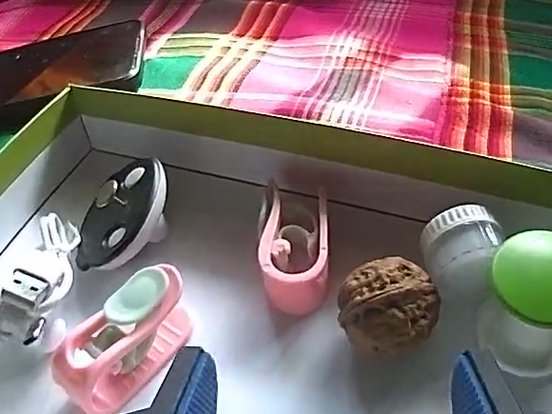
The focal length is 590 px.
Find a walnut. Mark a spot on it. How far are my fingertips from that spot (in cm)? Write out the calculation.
Where the fingertips would meet: at (333, 375), depth ≈ 12.9 cm
Walnut: at (388, 304), depth ≈ 16.0 cm
Ahead = object depth − fingertip depth = 16.0 − 12.9 = 3.1 cm
Right of the fingertips ≈ 1.5 cm
Down from the fingertips ≈ -1.2 cm
Straight-line distance = √(ahead² + right² + down²) = √(3.1² + 1.5² + (-1.2)²) = 3.6 cm
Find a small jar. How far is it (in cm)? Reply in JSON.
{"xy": [462, 242], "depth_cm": 16.9}
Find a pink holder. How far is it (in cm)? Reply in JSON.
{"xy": [117, 339], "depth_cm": 16.1}
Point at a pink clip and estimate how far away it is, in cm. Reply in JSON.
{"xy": [294, 251], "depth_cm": 18.7}
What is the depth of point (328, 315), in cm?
18.4
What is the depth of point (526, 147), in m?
0.238
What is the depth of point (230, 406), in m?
0.164
